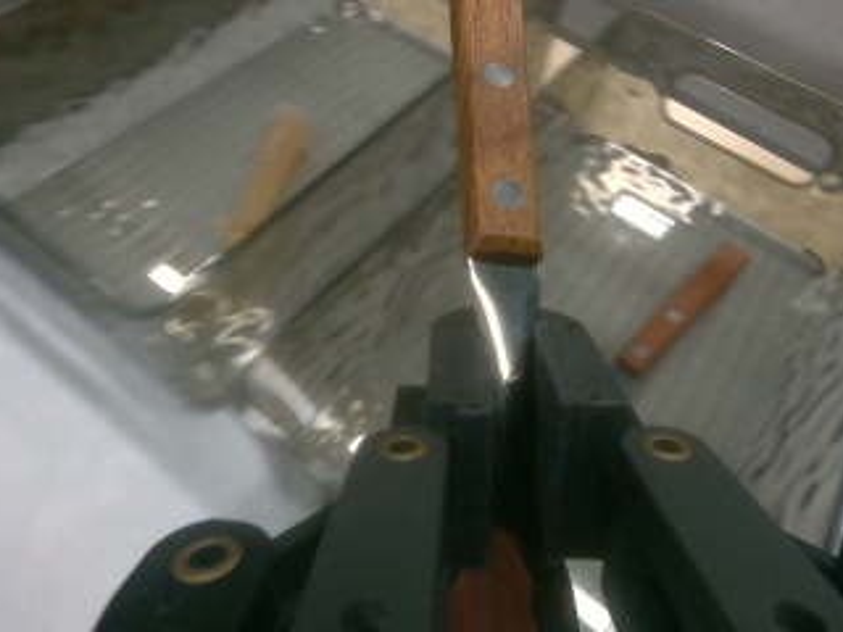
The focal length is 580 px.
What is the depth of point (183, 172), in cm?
28.4
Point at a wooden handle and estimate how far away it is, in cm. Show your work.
Position in the image: (488, 48)
Opposite edges: (460, 133), (531, 129)
Apparent size = sqrt((531 - 460)^2 + (133 - 129)^2) = 71 px
Real size ≈ 1.1 cm
Distance = focal length * real size / apparent size = 580 * 1.1 / 71 = 9.0 cm
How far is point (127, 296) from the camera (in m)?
0.245
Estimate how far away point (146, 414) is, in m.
0.221
